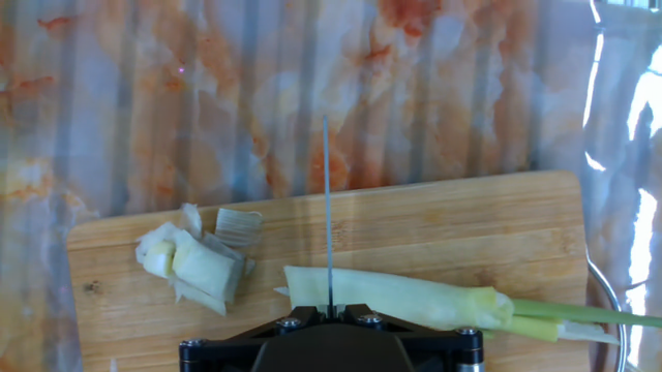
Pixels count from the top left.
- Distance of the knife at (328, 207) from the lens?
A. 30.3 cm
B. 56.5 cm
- A. 30.3 cm
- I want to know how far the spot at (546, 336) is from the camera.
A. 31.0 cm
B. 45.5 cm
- A. 31.0 cm
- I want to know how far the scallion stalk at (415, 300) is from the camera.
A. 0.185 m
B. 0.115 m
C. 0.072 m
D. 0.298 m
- D. 0.298 m
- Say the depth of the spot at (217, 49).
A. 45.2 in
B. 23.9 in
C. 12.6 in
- C. 12.6 in
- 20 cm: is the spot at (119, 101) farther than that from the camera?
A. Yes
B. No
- A. Yes
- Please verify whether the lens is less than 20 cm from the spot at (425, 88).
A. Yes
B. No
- B. No
